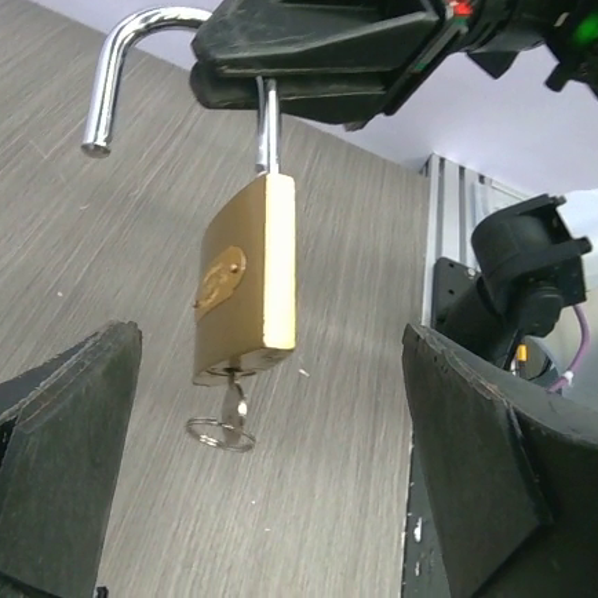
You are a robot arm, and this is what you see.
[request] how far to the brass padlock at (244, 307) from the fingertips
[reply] approx. 0.5 in
